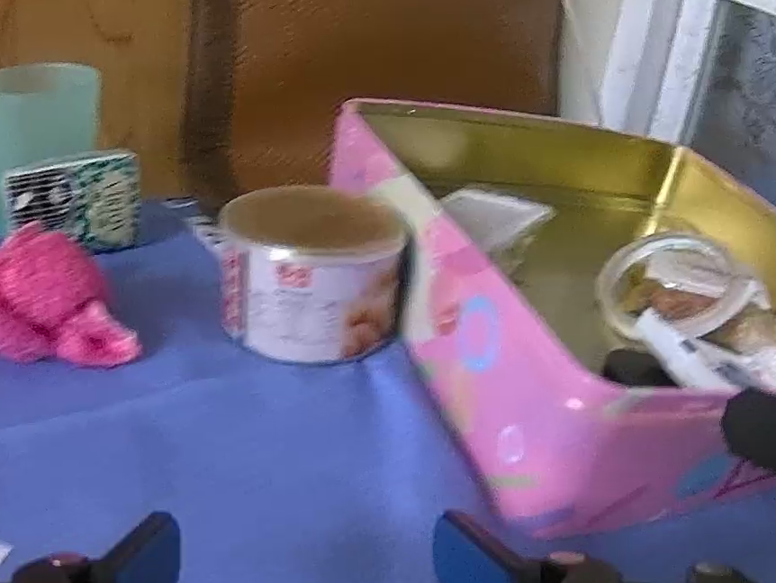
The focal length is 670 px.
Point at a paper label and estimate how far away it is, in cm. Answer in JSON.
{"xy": [313, 283], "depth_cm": 27.3}
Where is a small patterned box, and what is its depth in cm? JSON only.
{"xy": [73, 197], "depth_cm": 34.5}
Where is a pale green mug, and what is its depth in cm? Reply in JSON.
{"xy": [28, 143], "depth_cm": 34.8}
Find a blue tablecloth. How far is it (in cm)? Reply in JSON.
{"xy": [284, 454], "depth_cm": 24.9}
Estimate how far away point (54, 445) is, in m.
0.24
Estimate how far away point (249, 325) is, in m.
0.29
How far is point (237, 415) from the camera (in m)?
0.26
